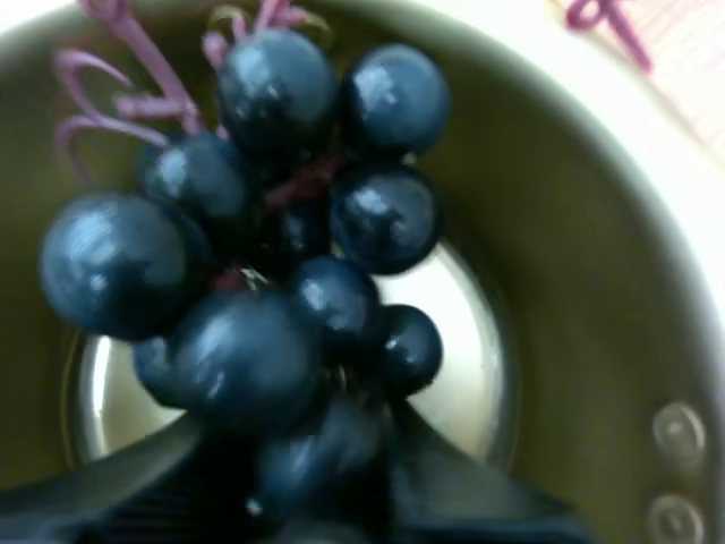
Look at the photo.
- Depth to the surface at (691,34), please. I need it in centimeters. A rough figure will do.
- Estimated at 15 centimeters.
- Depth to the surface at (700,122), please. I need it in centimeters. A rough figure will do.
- Estimated at 14 centimeters.
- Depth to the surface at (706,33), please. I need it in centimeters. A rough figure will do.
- Estimated at 15 centimeters.
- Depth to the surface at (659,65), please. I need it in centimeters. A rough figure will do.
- Estimated at 15 centimeters.
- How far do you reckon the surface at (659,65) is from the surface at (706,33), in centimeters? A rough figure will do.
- The distance is about 2 centimeters.
